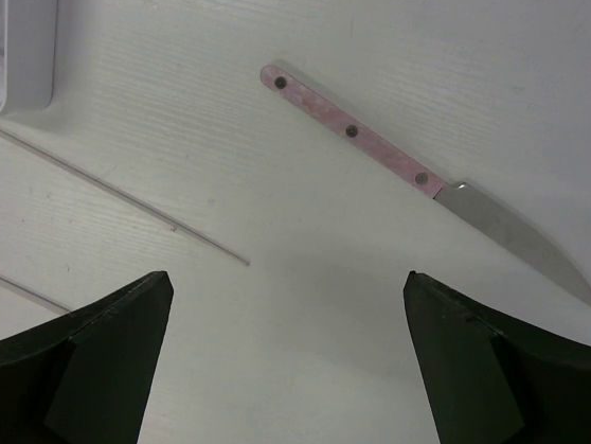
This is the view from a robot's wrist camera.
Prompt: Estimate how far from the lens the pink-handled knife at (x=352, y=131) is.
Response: ~9.0 inches

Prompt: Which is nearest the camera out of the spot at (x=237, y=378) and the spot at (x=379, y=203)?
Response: the spot at (x=379, y=203)

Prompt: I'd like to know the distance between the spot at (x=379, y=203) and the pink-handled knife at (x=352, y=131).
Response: ~1.8 inches

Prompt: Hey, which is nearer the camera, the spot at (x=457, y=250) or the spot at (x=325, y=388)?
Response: the spot at (x=457, y=250)

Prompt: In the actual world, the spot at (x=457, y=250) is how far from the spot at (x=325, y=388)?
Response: ~5.1 inches

